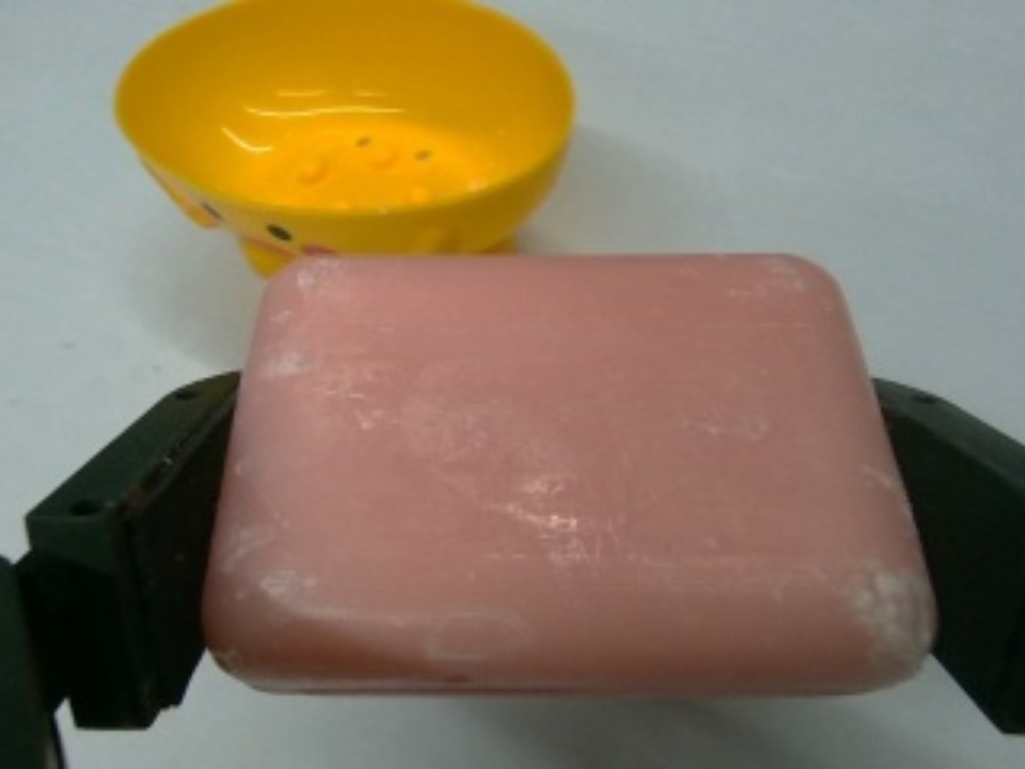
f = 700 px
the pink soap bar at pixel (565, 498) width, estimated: 0.048 m.
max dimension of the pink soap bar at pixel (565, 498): 0.069 m.
